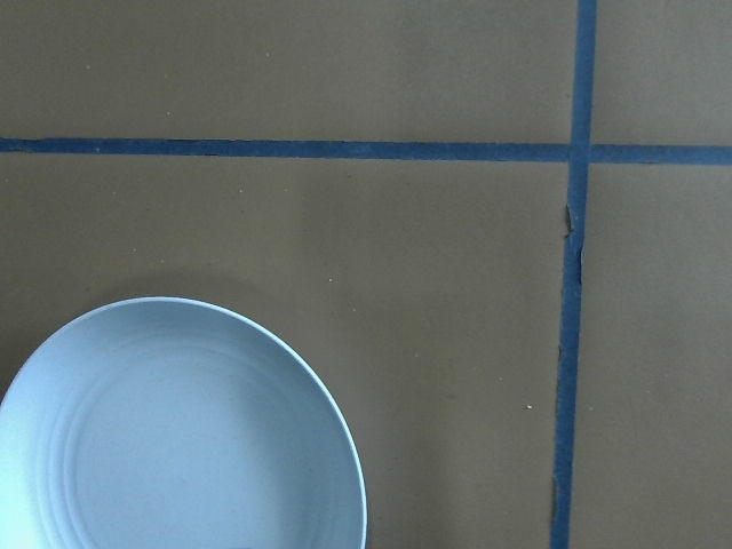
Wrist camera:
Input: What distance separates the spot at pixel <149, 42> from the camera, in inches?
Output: 12.8 inches.
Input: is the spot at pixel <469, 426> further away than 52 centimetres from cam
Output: Nope.
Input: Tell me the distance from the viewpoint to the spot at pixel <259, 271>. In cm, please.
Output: 31.7 centimetres.
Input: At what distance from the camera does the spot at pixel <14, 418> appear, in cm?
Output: 30.7 centimetres.
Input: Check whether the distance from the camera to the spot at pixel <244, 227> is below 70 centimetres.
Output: Yep.
